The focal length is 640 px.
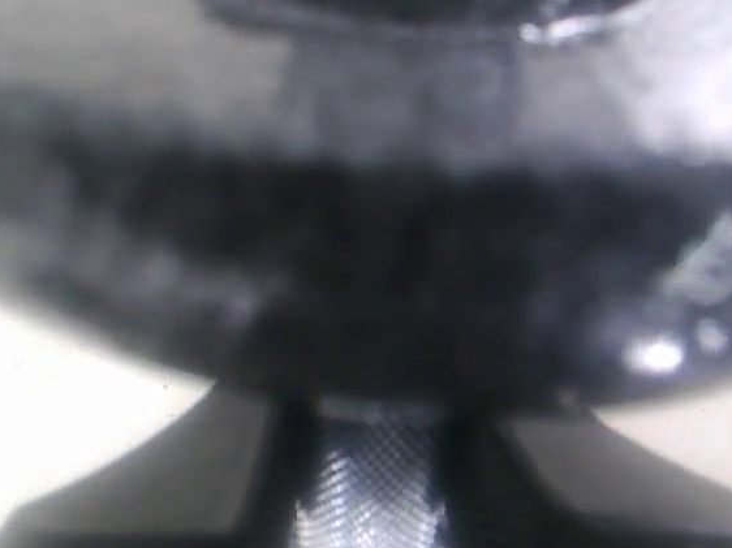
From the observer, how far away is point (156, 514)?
0.189 ft

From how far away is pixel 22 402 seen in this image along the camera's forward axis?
7.68 inches

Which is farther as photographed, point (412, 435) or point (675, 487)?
point (412, 435)

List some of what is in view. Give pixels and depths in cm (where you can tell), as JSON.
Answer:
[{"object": "blurred disc", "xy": [384, 287]}, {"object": "knurled bar", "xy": [371, 514], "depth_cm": 10.4}]

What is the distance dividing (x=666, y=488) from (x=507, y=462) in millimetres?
17

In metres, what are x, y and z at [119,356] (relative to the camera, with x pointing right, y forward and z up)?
(-0.074, 0.197, -0.025)

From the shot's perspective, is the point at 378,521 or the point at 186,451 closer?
the point at 186,451

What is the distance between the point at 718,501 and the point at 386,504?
0.173ft

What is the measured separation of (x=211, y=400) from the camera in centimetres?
9.2

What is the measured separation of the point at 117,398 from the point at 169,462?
0.458 ft

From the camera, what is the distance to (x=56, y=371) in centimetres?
19.6

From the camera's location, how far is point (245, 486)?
0.213ft

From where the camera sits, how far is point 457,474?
0.10 m

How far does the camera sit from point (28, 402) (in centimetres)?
19.5

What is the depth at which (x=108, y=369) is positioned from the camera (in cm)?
19.8

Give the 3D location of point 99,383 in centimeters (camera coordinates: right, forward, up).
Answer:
(-8.0, 19.8, -3.3)

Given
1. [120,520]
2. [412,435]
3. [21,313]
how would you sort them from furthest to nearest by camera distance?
[21,313], [412,435], [120,520]
